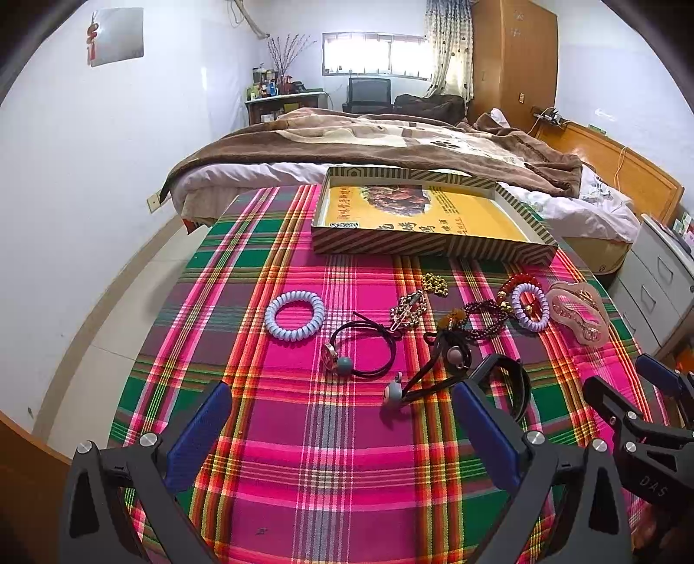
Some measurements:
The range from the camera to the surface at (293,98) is 2022 mm.
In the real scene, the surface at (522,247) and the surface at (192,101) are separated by 2066 mm, point to point.
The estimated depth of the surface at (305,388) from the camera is 185 mm.
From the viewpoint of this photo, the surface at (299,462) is 146 mm away.
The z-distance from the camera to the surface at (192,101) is 1217 mm.
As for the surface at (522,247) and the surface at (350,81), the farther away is the surface at (350,81).
